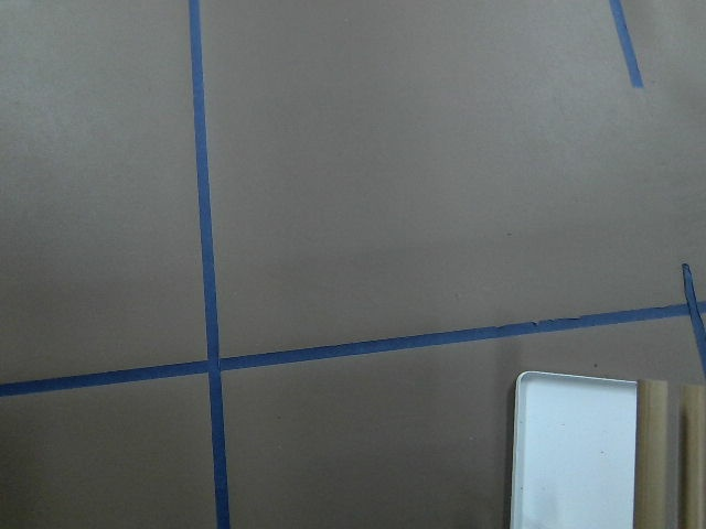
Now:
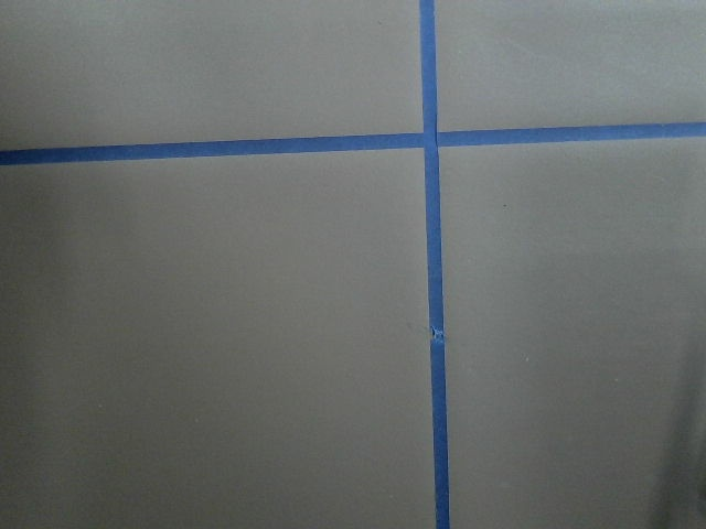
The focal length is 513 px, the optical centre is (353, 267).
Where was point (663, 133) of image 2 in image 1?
[407, 345]
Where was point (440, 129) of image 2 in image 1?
[221, 356]
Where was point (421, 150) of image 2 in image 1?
[206, 375]
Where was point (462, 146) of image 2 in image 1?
[240, 368]
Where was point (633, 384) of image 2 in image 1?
out of view
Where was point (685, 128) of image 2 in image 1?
[425, 339]
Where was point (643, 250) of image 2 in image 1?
[404, 448]
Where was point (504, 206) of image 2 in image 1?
[279, 418]
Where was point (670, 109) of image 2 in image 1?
[410, 325]
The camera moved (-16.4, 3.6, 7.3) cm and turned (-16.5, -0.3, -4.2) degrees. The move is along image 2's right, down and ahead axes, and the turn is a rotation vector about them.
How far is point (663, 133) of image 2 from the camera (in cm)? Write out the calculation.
Same point in image 1: (407, 345)
Lens distortion: small
With the camera's turn undone = (407, 345) rotated by (16.5, 0.3, 4.2) degrees = (409, 200)
Shift in x = 409 - 663 = -254 px
Pixels from centre = 409 - 353 = 56 px
Depth = (focal length * move right - pixels from centre * move ahead) / shift = (513 * (-16.4) - 56 * 7.3) / (-254) = (-8413.2 - 408.8) / (-254) = -8822 / (-254) = 34.7 cm
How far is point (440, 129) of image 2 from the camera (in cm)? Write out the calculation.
Same point in image 1: (221, 356)
Lens distortion: small
With the camera's turn undone = (221, 356) rotated by (16.5, 0.3, 4.2) degrees = (224, 197)
Shift in x = 224 - 440 = -216 px
Pixels from centre = 224 - 353 = -129 px
Depth = (focal length * move right - pixels from centre * move ahead) / shift = (513 * (-16.4) - (-129) * 7.3) / (-216) = (-8413.2 - (-941.7)) / (-216) = -7471.5 / (-216) = 34.6 cm
